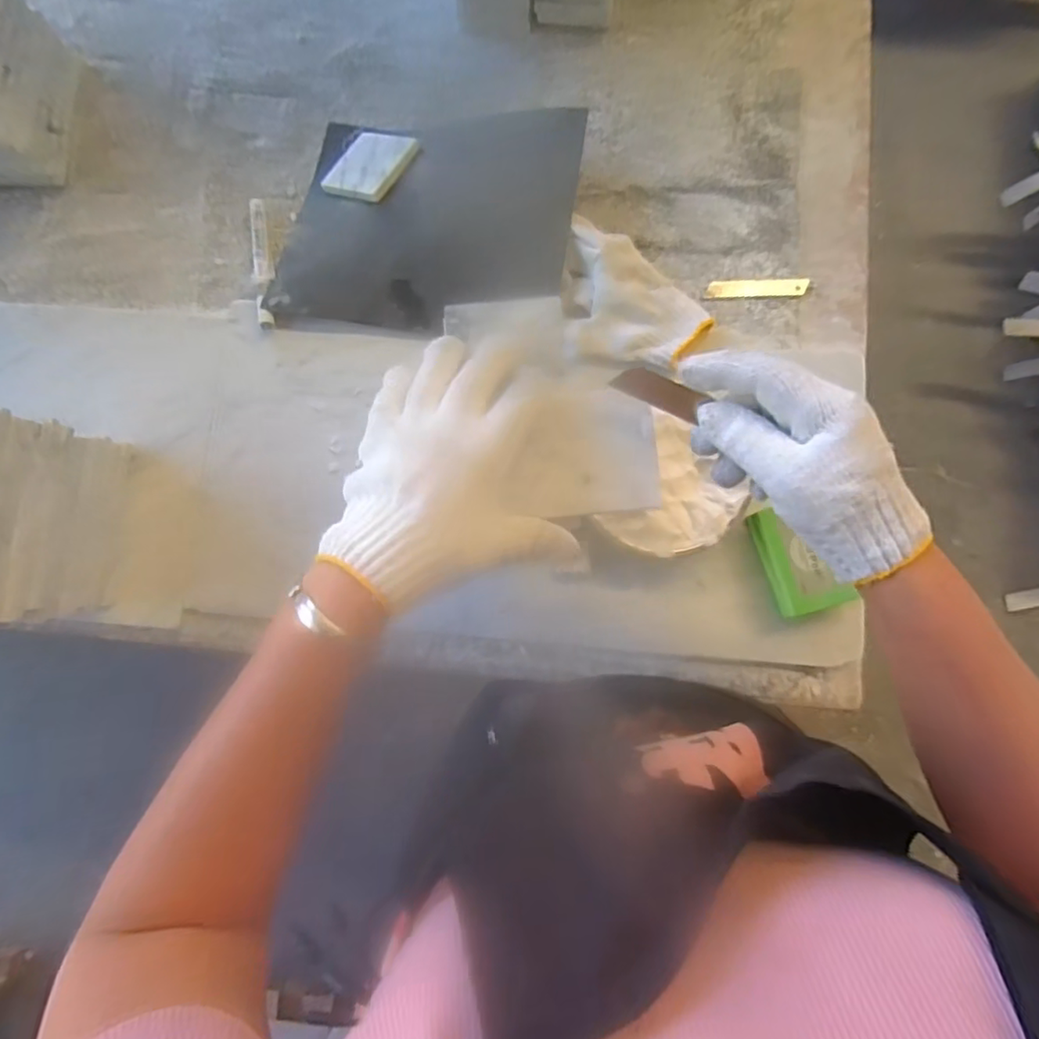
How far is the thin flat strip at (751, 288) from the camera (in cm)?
58.5
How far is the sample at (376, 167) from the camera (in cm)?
58.4
